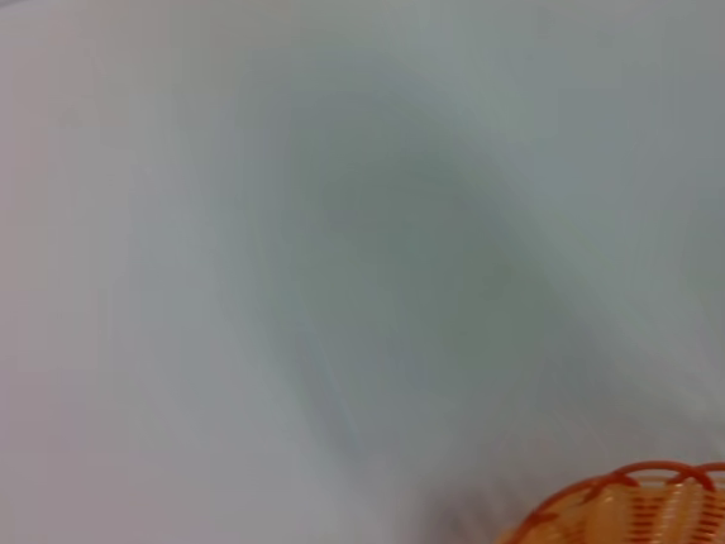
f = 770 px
Q: In this picture, how far from the camera is the point at (304, 284) (cm)? No need to be exact.
A: 31
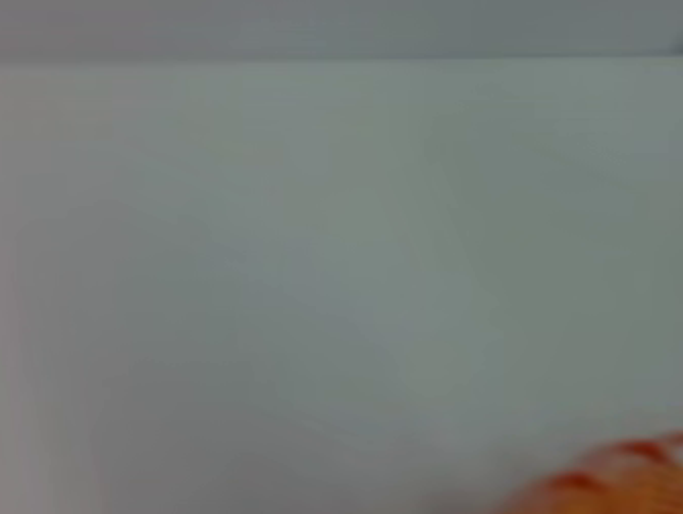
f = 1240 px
Q: In this picture, how far from the camera is the point at (386, 86) (cm)? No need to be exact.
A: 47
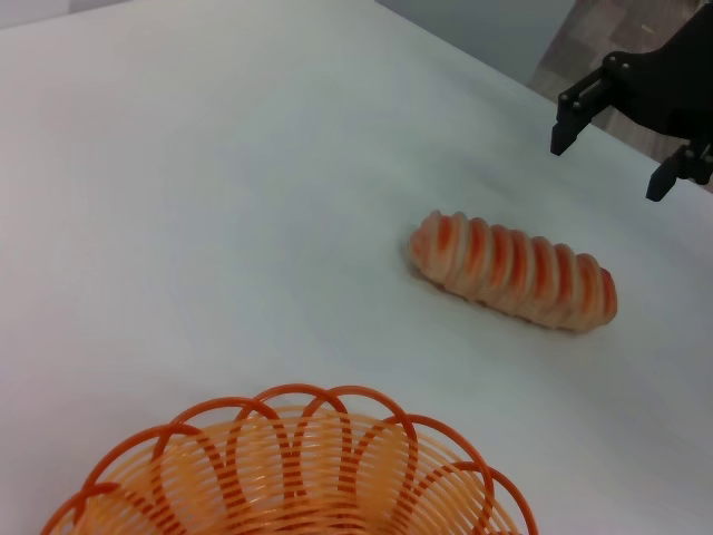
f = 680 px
Q: In this picture, how far from the camera is the point at (94, 223) (cm)? No need to be exact.
A: 36
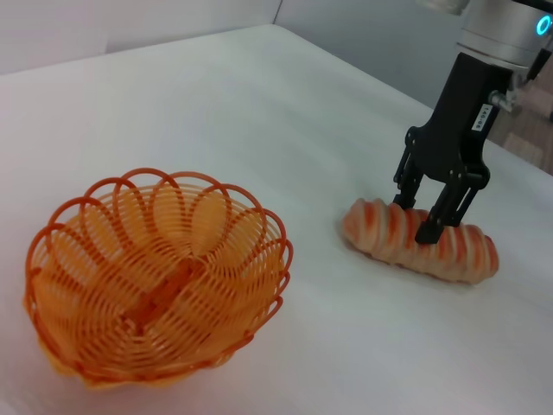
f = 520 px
Q: In this picture, how far from the camera is the point at (327, 201) (cm)? No need to be exact.
A: 49
